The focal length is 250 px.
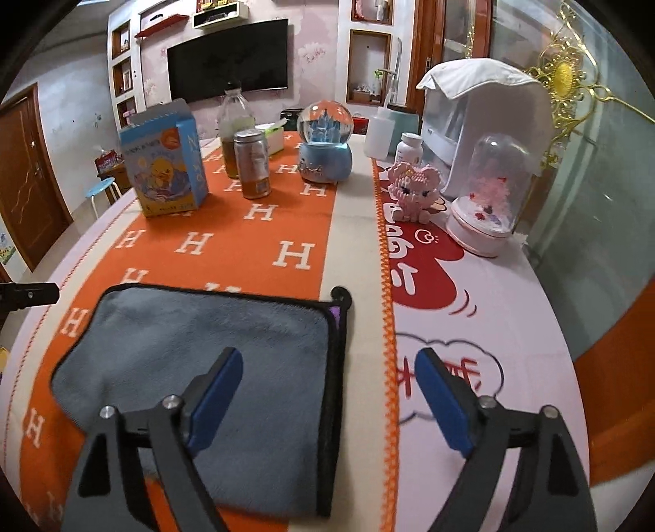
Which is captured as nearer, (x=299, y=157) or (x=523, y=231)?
(x=299, y=157)

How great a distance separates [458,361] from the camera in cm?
21.1

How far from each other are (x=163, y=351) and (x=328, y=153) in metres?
0.384

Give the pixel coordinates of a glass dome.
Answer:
[488, 197]

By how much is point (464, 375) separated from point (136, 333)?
1.075 feet

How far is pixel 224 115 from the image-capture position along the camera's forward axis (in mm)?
368

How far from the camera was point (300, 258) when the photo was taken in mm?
299

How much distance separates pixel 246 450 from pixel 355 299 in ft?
0.583

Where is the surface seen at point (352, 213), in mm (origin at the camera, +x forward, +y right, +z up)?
(370, 36, 103)

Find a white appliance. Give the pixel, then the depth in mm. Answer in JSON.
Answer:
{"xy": [478, 119], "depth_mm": 286}

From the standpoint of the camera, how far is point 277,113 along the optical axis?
67.40 inches

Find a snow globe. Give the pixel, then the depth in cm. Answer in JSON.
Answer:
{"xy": [326, 141], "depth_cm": 39.4}

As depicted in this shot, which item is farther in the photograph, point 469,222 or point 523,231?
point 523,231

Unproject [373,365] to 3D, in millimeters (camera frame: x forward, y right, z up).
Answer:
(209, 39, -73)

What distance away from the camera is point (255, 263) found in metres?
0.291

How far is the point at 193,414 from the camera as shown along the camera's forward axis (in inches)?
2.50

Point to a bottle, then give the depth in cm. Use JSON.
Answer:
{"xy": [233, 127], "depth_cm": 38.3}

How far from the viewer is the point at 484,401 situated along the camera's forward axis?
0.068m

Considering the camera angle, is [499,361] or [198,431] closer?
[198,431]

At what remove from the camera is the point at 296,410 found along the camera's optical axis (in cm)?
16.3

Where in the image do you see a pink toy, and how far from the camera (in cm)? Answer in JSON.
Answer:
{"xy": [411, 190], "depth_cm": 33.4}

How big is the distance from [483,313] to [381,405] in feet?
0.542
